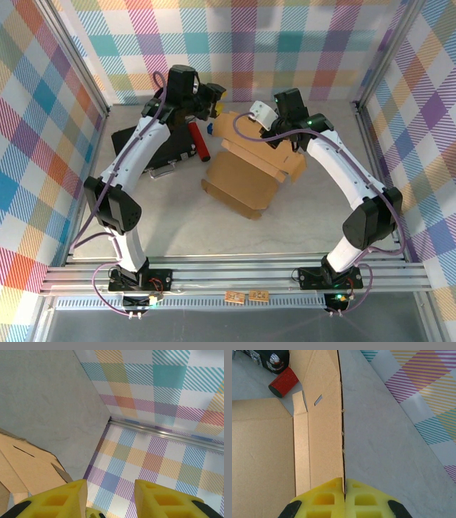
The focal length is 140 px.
Q1. What's the distance from my viewpoint to the red cylinder seen at x=284, y=382? Report lengths in inches. Round it.
A1. 13 in

Q2. Nearer to camera: the point at x=301, y=490, or the point at x=360, y=454?
A2. the point at x=301, y=490

Q3. Camera-to-point at x=399, y=375 range? Report lengths in inches. Round it.
A3. 17 in

Q4. The point at x=434, y=399 vs the point at x=286, y=376: is the first one farther from the camera?
A4. yes

Q5. distance from the red cylinder seen at x=284, y=382 to the point at x=376, y=408? Report lengths in inches. Round it.
A5. 11 in

Q6. Depth of the point at x=376, y=408 from the viewer? Report lengths in inches. Round it.
A6. 17 in

Q7. What's the length of the vector from the point at x=399, y=375 to the point at x=360, y=454? Report lengths in inches. Round it.
A7. 11 in

